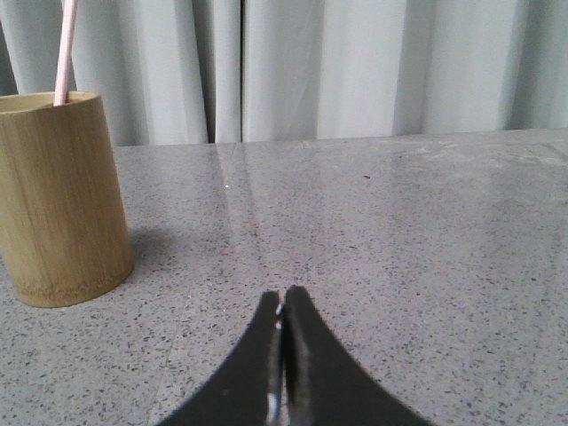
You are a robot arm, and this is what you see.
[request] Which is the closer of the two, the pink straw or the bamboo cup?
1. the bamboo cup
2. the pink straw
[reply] 1. the bamboo cup
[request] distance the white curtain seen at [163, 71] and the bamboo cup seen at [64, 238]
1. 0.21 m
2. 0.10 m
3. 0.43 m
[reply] 3. 0.43 m
